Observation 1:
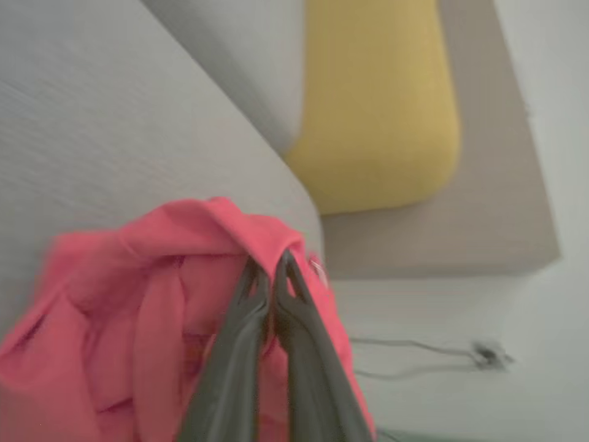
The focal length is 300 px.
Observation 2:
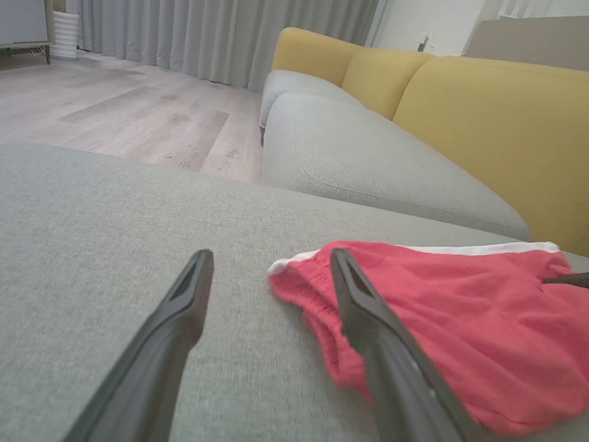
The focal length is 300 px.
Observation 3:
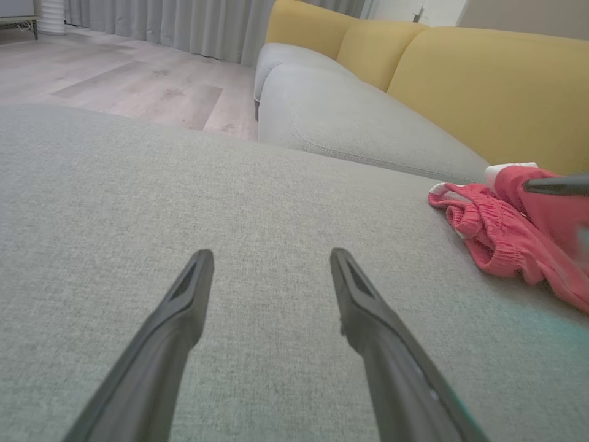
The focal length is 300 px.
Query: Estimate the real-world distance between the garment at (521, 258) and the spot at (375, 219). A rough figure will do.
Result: Straight line: 12cm.
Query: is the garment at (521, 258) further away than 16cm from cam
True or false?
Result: true
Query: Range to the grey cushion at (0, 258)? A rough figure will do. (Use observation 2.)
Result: 17cm, roughly.
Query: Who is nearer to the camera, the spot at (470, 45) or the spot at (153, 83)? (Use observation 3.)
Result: The nearer one is the spot at (470, 45).
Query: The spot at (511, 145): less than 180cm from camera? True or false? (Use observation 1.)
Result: true
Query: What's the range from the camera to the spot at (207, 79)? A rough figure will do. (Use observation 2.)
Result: Close to 335cm.
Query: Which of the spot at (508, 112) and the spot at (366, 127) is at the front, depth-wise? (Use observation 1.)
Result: The spot at (366, 127) is closer.
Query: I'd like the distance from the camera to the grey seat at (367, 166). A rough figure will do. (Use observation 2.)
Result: Approximately 65cm.
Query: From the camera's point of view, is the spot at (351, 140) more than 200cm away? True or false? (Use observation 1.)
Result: false
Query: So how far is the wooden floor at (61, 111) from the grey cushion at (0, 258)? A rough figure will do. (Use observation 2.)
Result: Around 172cm.
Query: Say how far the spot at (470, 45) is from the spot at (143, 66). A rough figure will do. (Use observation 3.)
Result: Roughly 214cm in a straight line.
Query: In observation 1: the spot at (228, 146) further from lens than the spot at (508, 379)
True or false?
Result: false
